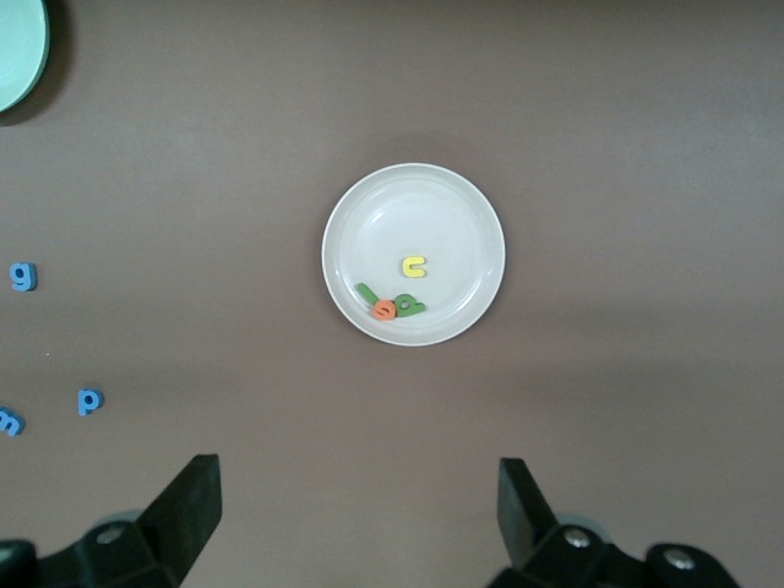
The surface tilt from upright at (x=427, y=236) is 89°.
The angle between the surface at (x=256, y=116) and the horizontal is 0°.
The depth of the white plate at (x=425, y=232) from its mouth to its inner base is 2.1cm.
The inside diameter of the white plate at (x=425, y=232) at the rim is 18.8cm.
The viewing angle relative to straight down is 10°.
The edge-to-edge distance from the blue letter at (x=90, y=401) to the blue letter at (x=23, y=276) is 13.0cm.
